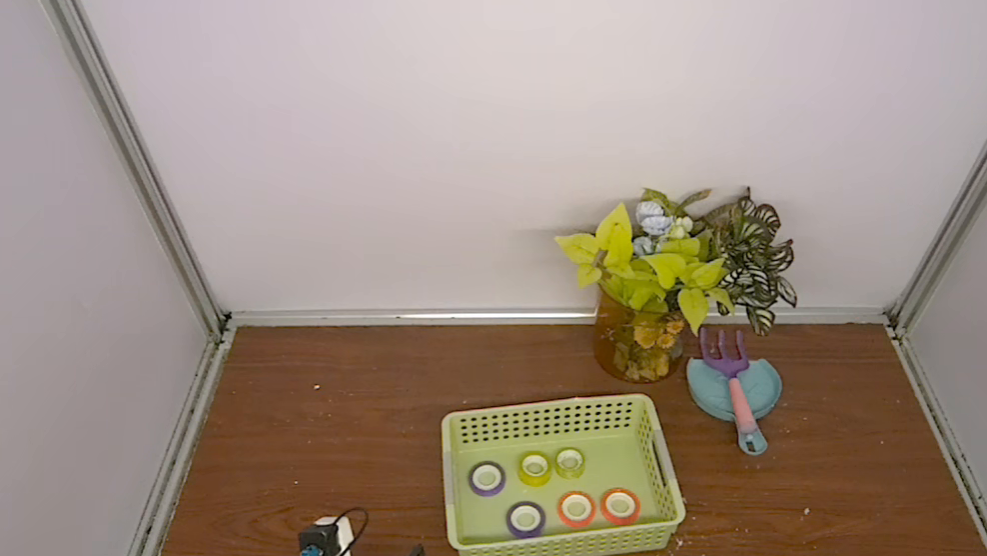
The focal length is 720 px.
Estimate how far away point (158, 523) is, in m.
1.025
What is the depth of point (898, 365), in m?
1.186
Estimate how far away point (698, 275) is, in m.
0.945
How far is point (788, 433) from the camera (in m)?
1.085
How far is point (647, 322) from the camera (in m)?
1.056
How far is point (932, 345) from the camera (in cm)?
123.0
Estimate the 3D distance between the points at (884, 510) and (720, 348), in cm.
34.5
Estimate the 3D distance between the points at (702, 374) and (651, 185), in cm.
30.7
